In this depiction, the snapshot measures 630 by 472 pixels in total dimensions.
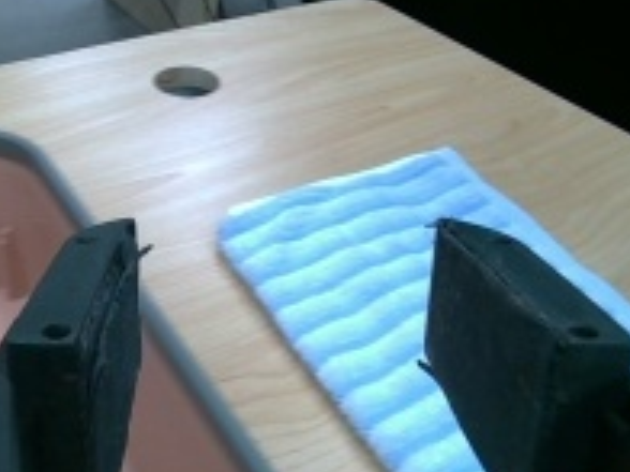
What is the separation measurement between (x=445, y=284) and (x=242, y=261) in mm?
260

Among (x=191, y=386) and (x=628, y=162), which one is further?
(x=628, y=162)

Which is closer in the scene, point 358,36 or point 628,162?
point 628,162

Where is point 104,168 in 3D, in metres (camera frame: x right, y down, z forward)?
(-0.130, -0.042, 0.418)

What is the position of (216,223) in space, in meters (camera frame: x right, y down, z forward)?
(-0.056, -0.007, 0.392)

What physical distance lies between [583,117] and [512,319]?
507 mm

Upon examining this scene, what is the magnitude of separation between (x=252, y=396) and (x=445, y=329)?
0.712ft

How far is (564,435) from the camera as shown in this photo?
0.077 meters

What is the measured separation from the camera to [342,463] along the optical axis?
11.33 inches

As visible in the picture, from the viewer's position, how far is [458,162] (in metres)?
0.431

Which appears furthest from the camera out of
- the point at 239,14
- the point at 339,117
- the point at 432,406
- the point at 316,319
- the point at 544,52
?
the point at 239,14

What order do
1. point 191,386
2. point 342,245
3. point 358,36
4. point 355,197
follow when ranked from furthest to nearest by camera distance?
point 358,36, point 355,197, point 342,245, point 191,386

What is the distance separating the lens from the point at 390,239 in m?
0.377

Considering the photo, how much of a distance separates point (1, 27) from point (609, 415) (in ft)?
6.643

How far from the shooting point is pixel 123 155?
0.431 m

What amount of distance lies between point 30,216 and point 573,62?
1.090 metres

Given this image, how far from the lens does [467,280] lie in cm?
9.3

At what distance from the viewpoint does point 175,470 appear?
0.733ft

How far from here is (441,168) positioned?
0.427m

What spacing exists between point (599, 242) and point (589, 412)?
0.377 meters

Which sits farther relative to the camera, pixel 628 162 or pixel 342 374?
pixel 628 162

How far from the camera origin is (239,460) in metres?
0.183

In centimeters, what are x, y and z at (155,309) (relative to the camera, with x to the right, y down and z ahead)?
(-5.0, 2.3, 21.4)
